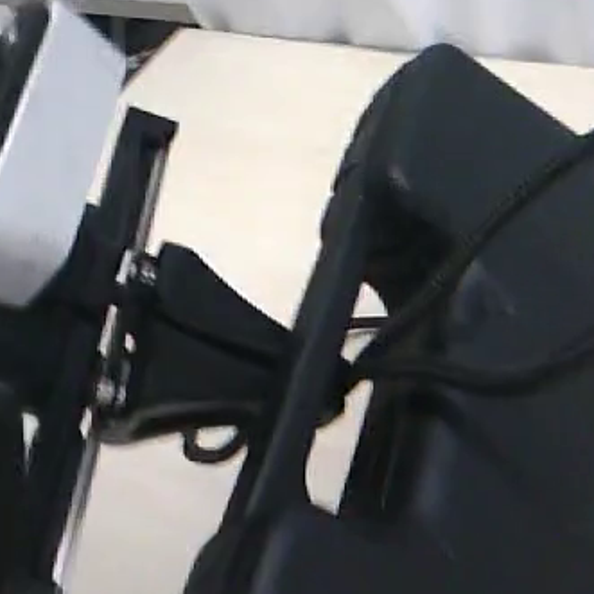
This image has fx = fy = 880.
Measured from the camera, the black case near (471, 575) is 25 centimetres away.
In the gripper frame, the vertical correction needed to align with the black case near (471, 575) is 10 centimetres down.
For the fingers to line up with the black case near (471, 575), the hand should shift 5 centimetres to the right.
